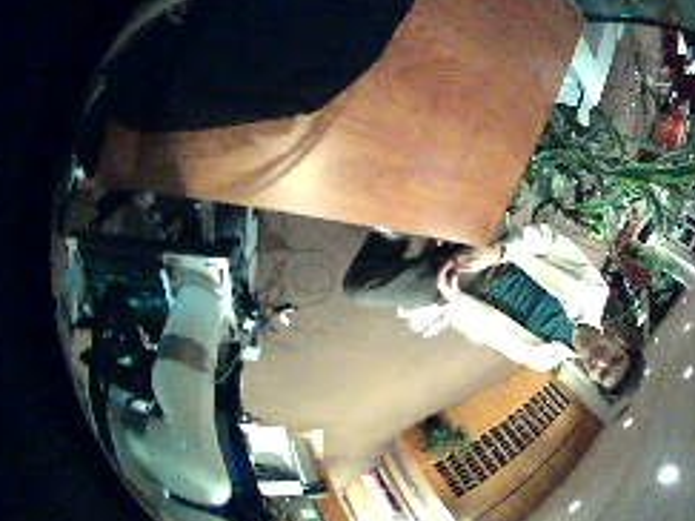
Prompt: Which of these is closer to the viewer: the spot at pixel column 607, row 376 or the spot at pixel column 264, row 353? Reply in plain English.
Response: Between the spot at pixel column 607, row 376 and the spot at pixel column 264, row 353, the one closer to the camera is the spot at pixel column 607, row 376.

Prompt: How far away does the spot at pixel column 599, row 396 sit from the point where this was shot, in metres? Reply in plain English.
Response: The spot at pixel column 599, row 396 is at a depth of 1.8 meters.

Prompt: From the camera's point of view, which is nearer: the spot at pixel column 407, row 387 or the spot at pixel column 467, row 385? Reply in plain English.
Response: Of the spot at pixel column 407, row 387 and the spot at pixel column 467, row 385, the lower depth value goes to the spot at pixel column 407, row 387.

